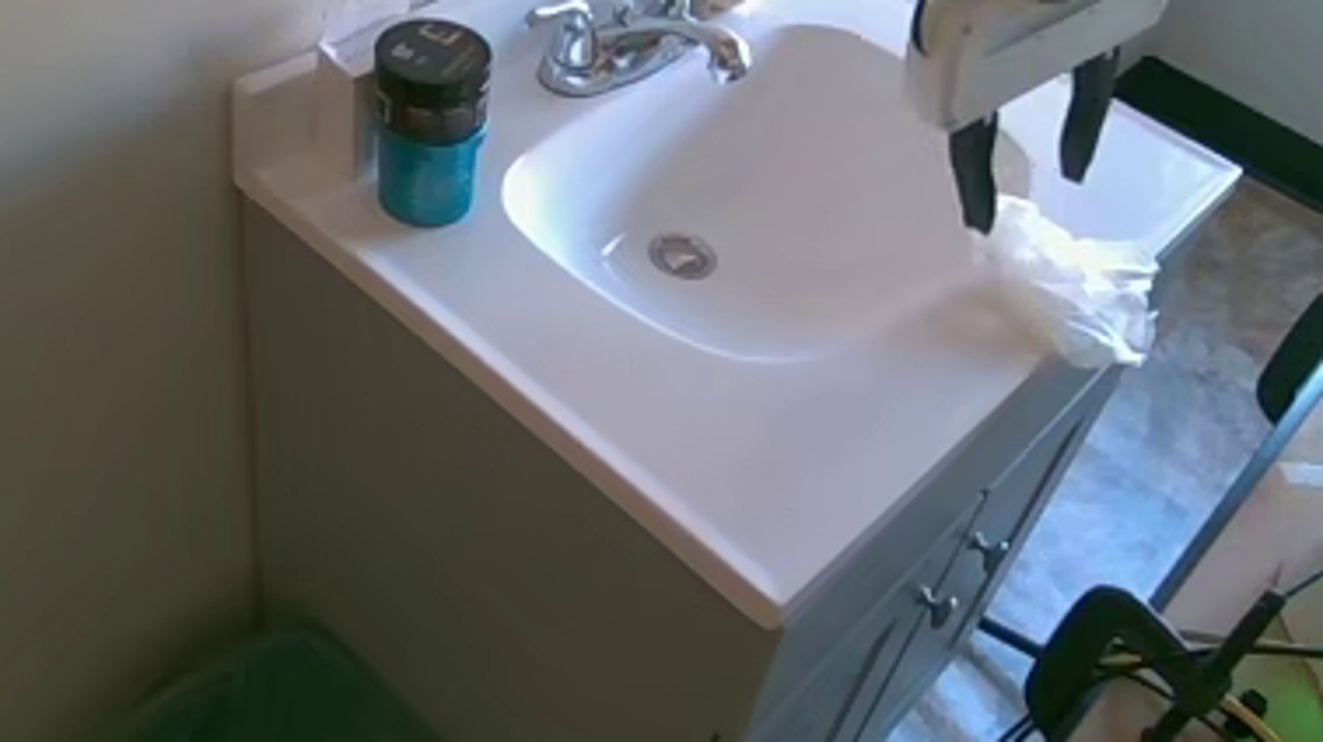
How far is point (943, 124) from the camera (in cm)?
78.5
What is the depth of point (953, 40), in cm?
75.9
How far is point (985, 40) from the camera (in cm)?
77.7
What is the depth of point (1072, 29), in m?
0.812
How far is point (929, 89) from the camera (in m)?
0.776
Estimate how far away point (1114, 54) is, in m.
0.858
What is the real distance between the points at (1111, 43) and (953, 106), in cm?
13.1
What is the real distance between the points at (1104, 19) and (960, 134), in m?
0.108
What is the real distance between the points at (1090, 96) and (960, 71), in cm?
14.1
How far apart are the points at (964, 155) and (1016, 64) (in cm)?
6.6
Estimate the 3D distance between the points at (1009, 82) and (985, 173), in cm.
6.2
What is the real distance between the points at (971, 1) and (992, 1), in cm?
1.2
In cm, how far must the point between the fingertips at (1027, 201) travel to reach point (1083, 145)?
4.9
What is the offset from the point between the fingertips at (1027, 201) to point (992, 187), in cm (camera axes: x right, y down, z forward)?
-3.6, -0.6, -4.6
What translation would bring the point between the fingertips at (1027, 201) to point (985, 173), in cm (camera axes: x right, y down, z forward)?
-4.3, -1.4, -5.6
